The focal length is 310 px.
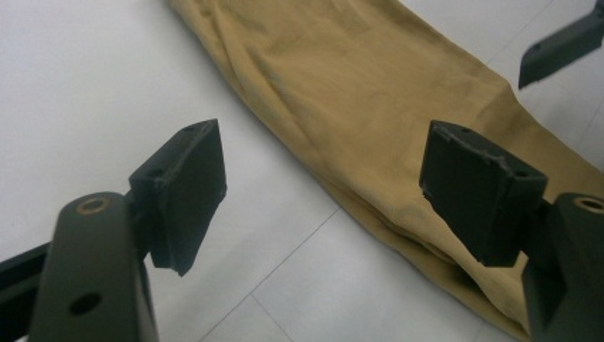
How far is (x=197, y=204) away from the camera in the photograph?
9.1 cm

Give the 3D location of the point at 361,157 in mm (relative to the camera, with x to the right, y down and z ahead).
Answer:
(32, -7, 167)

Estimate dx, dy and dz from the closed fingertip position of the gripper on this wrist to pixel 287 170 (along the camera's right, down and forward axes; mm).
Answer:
(-13, 4, 71)

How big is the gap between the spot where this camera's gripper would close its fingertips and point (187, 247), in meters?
0.050

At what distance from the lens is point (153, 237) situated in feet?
0.255

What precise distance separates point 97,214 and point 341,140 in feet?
0.392

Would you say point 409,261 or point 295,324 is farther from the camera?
point 409,261

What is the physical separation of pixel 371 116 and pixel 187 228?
0.134m

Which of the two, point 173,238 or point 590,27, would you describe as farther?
point 590,27

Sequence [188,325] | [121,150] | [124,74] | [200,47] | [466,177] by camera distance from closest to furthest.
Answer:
[466,177]
[188,325]
[121,150]
[124,74]
[200,47]

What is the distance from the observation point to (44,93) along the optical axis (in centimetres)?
17.4

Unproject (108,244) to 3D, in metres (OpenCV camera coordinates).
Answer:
(-0.039, 0.015, 0.062)

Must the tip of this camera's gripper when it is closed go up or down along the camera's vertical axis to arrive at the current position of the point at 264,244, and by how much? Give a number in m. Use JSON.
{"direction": "down", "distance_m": 0.042}

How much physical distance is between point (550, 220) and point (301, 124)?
120 millimetres

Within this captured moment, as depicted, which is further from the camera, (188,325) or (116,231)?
(188,325)

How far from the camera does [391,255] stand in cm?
16.6

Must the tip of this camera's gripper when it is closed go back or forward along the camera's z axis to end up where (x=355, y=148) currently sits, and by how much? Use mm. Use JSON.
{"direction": "forward", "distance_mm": 60}

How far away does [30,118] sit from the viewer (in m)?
0.165

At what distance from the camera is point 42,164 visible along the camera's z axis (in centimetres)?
15.5

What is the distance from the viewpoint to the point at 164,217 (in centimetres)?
7.5

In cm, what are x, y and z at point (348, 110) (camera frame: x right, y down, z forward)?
(2.7, -3.5, 17.9)

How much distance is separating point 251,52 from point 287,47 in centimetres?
2.2

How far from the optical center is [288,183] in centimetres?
17.6

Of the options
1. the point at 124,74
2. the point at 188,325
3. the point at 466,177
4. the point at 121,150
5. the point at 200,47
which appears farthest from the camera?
the point at 200,47

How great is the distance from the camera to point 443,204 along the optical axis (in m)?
0.099

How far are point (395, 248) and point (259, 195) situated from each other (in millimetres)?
78

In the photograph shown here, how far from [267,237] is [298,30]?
0.128m
